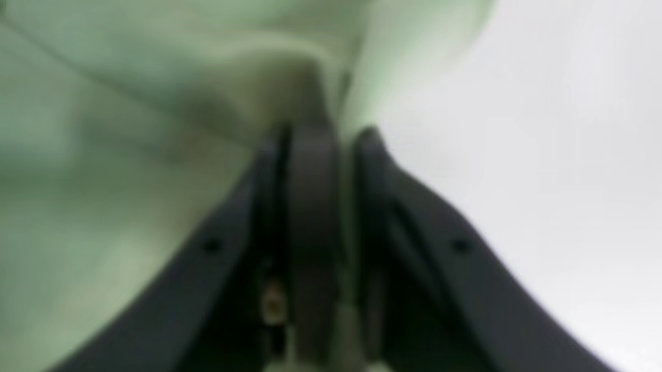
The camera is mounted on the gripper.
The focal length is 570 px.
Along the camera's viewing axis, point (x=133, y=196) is 140 mm out.
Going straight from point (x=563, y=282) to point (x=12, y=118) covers 160 mm.
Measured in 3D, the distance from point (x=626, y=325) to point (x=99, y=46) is 174 mm.
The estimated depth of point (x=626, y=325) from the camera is 180 mm.
